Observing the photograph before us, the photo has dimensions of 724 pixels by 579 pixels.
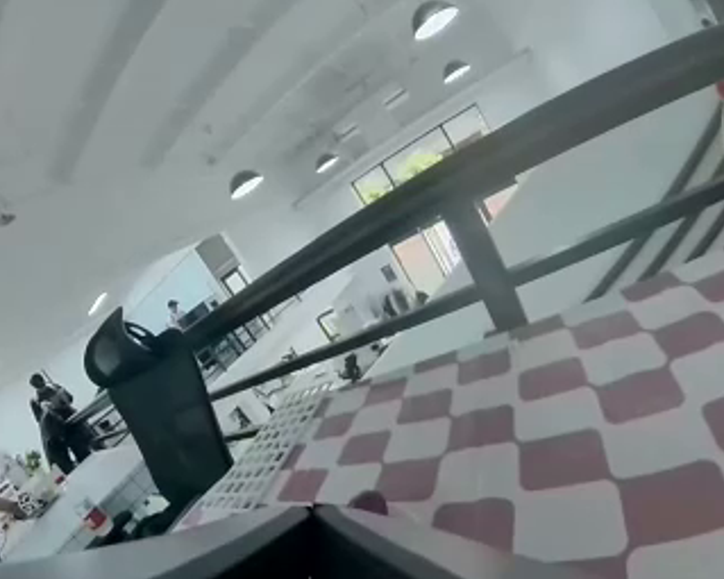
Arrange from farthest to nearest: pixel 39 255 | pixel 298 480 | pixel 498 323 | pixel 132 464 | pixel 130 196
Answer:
pixel 130 196, pixel 39 255, pixel 132 464, pixel 498 323, pixel 298 480

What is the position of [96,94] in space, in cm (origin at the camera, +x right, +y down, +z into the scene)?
(-277.1, -225.8, 292.4)

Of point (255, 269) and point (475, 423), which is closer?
point (475, 423)

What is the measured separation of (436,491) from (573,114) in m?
0.581

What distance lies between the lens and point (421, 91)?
600.0cm

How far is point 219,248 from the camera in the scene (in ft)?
18.750

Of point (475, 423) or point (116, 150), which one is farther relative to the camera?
point (116, 150)

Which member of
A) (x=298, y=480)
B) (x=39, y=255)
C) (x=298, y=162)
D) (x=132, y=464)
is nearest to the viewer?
(x=298, y=480)

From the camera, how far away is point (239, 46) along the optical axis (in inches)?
147.14

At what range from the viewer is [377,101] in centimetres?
620.0

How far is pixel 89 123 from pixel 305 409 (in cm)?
444.9

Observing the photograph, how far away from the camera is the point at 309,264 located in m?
0.717

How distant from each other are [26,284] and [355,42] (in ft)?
18.737

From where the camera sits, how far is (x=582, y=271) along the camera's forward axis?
1.819 m

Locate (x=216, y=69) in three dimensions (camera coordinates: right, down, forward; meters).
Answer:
(-1.729, -2.844, 3.834)

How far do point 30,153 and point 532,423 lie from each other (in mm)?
4844

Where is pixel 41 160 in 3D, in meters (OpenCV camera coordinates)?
(-3.608, -1.674, 2.958)

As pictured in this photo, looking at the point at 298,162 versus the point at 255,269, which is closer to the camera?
the point at 255,269

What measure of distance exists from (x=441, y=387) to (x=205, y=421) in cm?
63.7

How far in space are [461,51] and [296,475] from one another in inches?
269.55

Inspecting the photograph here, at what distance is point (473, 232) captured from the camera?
62.7cm

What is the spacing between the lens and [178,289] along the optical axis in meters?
5.095

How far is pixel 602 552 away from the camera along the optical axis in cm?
19.1
